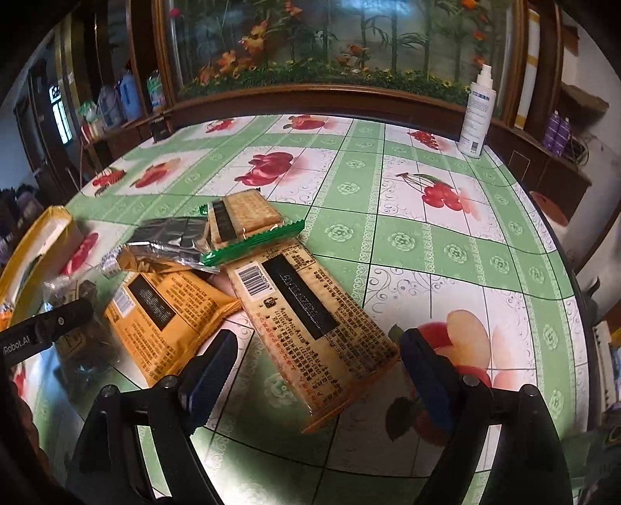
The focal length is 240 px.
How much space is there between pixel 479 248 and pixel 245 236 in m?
0.193

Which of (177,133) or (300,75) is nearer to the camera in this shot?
(177,133)

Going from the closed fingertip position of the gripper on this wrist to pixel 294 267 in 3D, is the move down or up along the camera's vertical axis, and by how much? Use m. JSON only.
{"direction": "up", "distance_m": 0.037}

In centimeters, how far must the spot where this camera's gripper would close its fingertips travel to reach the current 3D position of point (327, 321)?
1.4

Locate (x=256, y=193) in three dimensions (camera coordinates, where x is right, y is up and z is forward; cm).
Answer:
(-4.8, 5.9, 18.1)

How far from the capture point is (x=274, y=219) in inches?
5.71

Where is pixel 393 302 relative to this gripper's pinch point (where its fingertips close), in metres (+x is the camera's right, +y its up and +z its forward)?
(0.048, 0.014, 0.019)

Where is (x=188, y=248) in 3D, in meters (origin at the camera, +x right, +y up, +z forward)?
(-0.081, 0.012, 0.135)

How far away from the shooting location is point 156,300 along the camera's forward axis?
0.418ft

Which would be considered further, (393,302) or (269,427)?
(393,302)

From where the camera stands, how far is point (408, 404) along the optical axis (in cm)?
10.6

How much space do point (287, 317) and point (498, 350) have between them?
142 mm

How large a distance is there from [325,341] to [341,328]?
0.036ft

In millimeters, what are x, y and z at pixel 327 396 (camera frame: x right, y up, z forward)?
(5, -57, 95)

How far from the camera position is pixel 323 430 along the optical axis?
0.101 metres

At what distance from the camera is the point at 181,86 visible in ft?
3.030

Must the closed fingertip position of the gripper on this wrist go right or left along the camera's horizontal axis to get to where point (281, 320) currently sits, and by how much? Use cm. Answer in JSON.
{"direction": "left", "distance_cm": 2.0}

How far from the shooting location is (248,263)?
0.144m

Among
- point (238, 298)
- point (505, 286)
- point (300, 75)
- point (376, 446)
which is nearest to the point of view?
point (376, 446)

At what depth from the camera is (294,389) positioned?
3.93 inches

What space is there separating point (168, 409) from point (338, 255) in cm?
14.7

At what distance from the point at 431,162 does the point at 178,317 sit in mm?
334

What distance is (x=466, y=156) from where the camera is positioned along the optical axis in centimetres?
31.2

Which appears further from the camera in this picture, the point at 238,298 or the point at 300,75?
the point at 300,75

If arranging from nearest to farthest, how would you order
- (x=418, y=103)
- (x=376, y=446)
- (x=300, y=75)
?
1. (x=376, y=446)
2. (x=418, y=103)
3. (x=300, y=75)

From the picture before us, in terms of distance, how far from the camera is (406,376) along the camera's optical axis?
11.6cm

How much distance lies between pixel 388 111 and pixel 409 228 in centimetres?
95.9
